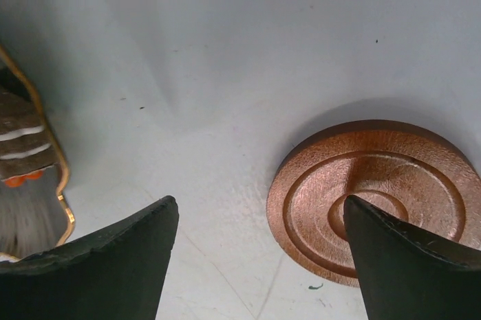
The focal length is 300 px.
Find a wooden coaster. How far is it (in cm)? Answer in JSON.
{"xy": [382, 161], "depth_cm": 13.8}
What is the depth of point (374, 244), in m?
0.107
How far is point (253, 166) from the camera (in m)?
0.167
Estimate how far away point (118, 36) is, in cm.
14.3
